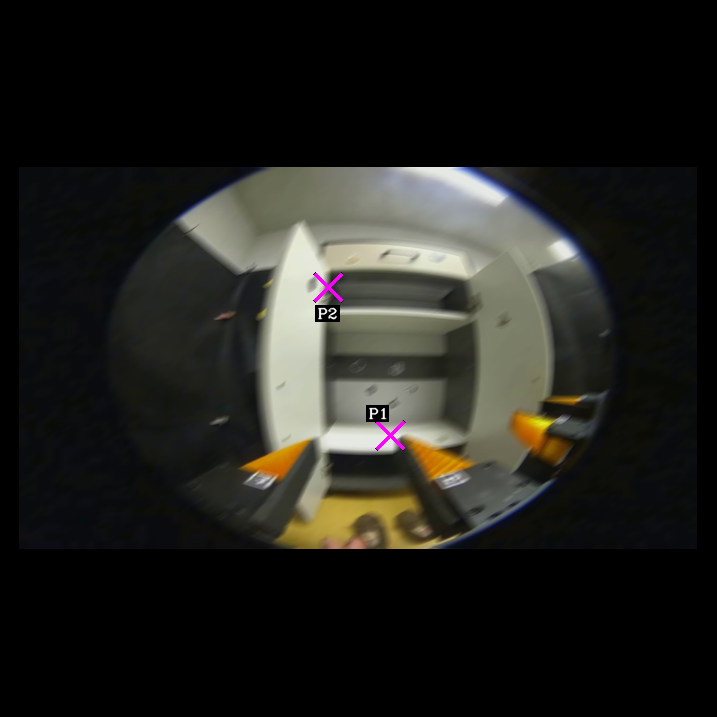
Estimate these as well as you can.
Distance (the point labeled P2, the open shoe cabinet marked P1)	62 centimeters
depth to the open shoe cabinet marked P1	54 centimeters
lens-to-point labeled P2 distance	52 centimeters
